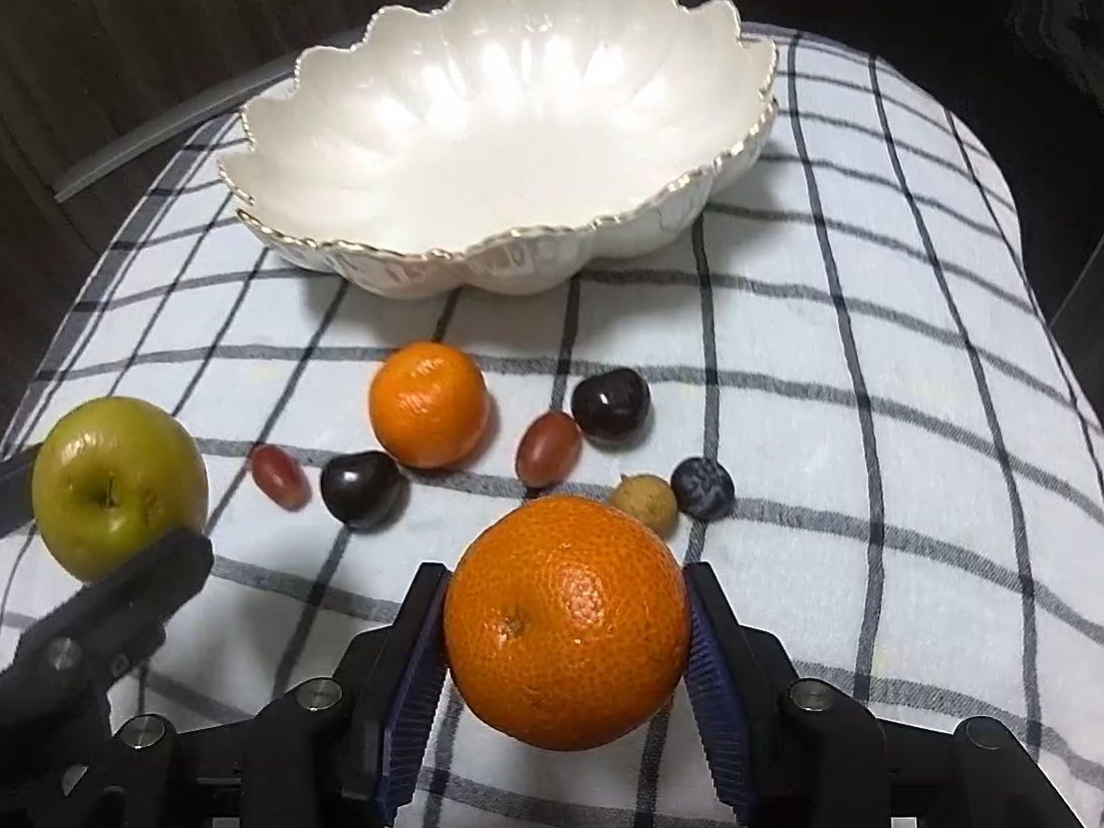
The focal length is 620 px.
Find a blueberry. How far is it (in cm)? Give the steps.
Pixel: (702, 486)
Endpoints: (692, 456), (714, 521)
Size in the image = √((714 - 692)² + (521 - 456)²) = 69 px
Real size ≈ 2.2 cm
Depth = focal length × real size / size in the image = 620 × 2.2 / 69 = 19.8 cm
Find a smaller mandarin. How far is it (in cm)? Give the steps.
Pixel: (428, 405)
Endpoints: (406, 346), (452, 469)
Size in the image = √((452 - 406)² + (469 - 346)²) = 131 px
Real size ≈ 4.7 cm
Depth = focal length × real size / size in the image = 620 × 4.7 / 131 = 22.2 cm
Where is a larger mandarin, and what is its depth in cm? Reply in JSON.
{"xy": [567, 621], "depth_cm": 9.1}
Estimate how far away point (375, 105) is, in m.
0.34
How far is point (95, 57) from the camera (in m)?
0.48
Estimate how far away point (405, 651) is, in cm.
8.8
